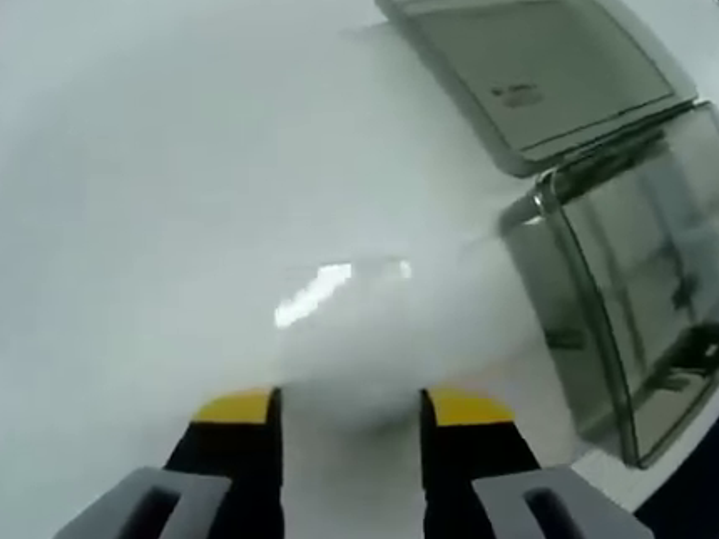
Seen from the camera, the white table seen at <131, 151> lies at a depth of 14.4 cm.
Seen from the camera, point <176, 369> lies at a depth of 13.1 cm.
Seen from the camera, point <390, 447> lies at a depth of 12.9 cm.
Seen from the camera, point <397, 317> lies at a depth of 13.6 cm.
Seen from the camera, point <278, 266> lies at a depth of 13.8 cm.
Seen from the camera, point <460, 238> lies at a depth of 14.1 cm.
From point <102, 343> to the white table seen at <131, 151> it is 9.5 cm.
